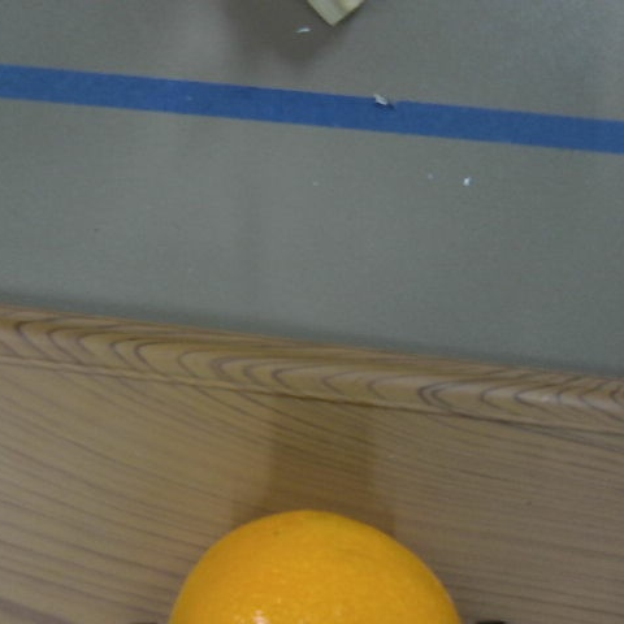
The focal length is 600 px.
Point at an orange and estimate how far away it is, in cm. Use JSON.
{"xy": [293, 566], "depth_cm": 13.0}
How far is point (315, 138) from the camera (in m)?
0.18
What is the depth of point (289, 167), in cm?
18.3
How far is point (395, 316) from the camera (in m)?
0.18
